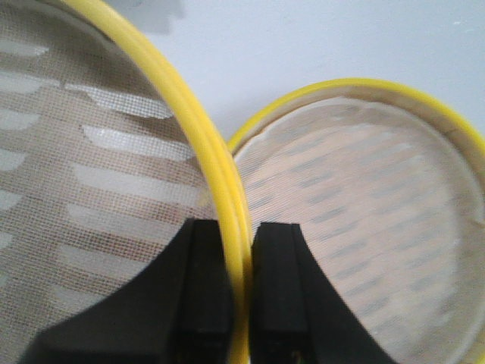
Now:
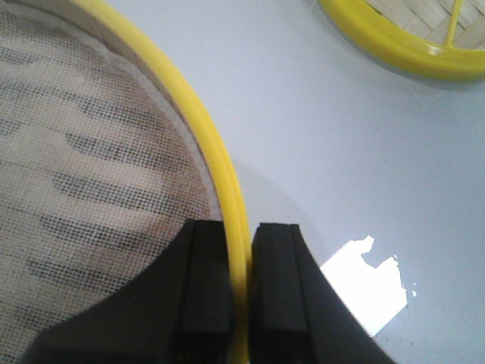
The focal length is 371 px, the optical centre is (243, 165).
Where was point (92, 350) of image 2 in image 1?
on the gripper
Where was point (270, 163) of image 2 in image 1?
out of view
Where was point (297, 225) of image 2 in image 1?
on the gripper
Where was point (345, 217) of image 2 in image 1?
out of view
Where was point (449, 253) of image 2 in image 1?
out of view
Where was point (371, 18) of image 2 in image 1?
out of view
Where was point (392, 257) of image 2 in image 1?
out of view
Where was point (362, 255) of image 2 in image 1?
out of view
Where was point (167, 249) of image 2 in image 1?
on the gripper
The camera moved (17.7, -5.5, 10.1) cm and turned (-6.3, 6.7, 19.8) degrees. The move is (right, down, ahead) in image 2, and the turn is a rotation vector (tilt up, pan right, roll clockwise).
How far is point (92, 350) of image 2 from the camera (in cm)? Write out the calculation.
Same point in image 1: it moves with the camera, so can't triangulate
Depth by eye ~ 5.9 cm
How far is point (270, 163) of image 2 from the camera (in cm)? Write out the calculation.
Same point in image 1: out of view, so can't triangulate
Depth by eye ~ 23.4 cm
